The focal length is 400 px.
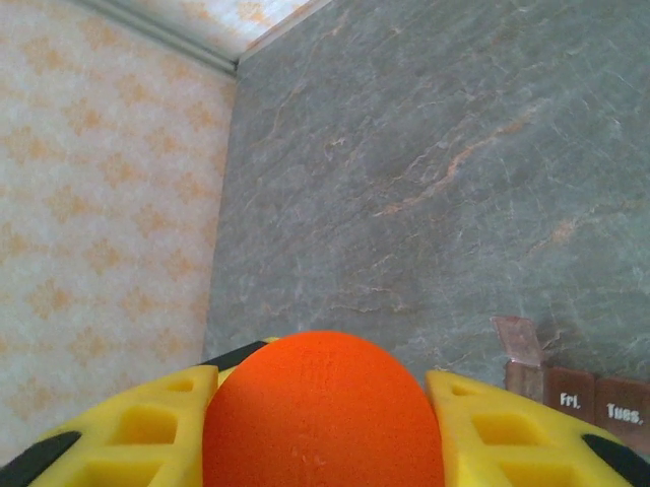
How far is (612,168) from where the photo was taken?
27.3 cm

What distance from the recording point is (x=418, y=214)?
1.268 feet

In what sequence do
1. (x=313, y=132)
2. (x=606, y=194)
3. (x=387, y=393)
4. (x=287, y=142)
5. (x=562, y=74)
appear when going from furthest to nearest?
(x=287, y=142)
(x=313, y=132)
(x=562, y=74)
(x=606, y=194)
(x=387, y=393)

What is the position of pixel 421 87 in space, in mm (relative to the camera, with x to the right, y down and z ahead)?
(96, -157, 408)

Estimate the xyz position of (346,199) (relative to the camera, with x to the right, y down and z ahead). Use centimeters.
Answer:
(2.1, -4.8, 46.4)

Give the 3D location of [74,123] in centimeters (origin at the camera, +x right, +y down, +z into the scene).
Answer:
(-39.7, -18.2, 61.3)

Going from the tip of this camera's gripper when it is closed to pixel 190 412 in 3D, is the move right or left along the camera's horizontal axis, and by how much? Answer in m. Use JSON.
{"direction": "left", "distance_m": 0.025}

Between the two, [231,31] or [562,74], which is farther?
[231,31]

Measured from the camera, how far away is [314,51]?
56.0cm

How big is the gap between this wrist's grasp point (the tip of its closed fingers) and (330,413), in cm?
2.1

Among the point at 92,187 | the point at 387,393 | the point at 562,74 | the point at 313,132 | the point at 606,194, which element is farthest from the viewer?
the point at 92,187

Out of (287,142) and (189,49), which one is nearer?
(287,142)

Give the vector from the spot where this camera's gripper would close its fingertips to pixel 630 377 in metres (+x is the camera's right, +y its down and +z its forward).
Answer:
(0.190, 0.052, 0.156)

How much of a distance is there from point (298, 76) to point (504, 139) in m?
0.349

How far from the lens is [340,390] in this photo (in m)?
0.075

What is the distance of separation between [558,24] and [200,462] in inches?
15.26

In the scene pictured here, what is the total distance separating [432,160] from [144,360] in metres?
0.575

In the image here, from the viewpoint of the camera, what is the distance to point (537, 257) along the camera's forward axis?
0.300 metres

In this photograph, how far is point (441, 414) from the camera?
69mm

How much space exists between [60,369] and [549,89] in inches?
28.01

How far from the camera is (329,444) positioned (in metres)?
0.070

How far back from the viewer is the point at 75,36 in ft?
2.027

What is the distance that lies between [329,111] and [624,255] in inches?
14.35

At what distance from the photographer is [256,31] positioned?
700 millimetres

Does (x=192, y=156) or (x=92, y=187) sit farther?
(x=192, y=156)

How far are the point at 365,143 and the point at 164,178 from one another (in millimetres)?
418

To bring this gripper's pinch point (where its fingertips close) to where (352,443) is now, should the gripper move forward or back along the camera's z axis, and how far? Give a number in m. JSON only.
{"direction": "back", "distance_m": 0.024}
